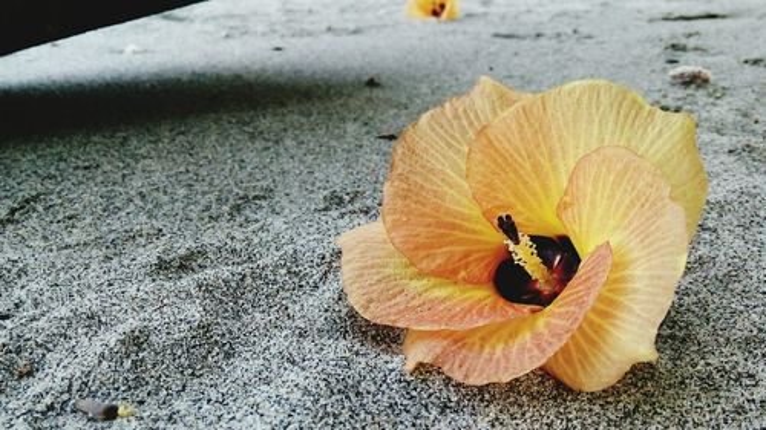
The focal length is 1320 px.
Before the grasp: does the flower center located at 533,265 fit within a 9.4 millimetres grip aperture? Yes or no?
No.
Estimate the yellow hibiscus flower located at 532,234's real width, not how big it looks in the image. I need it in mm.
90 millimetres.
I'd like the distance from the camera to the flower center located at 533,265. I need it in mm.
313 millimetres.
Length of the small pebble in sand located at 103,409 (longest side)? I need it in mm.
14 millimetres.
